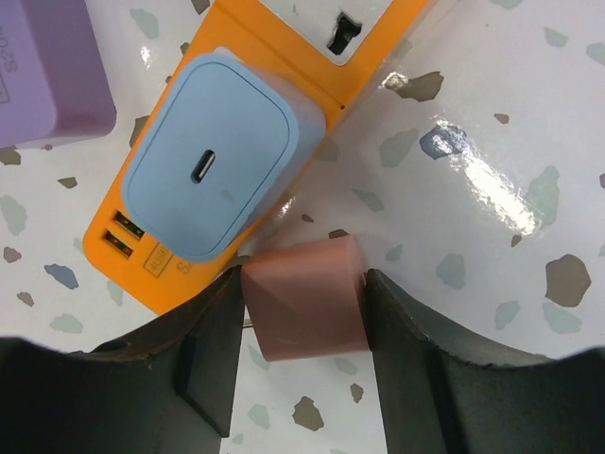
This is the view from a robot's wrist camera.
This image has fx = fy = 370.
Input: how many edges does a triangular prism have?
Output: A triangular prism has nine edges.
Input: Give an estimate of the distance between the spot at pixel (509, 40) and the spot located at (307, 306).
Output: 112 millimeters
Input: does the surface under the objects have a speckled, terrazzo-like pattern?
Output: Yes, it's a pale surface scattered with grey, brown and greenish flecks.
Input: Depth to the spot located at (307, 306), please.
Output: 133 millimeters
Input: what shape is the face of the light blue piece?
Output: It's a rectangle with rounded corners.
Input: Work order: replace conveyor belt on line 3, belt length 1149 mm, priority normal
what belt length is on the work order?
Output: 1149 mm
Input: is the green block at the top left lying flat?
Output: The block at the top left is purple, not green.
